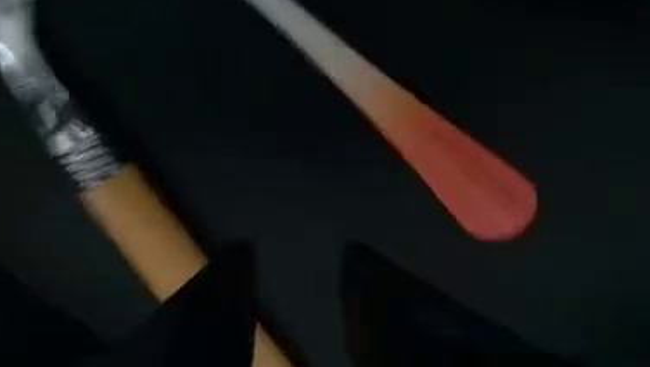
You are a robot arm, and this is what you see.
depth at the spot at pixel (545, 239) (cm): 15
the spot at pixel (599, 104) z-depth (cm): 13
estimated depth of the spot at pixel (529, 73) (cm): 13
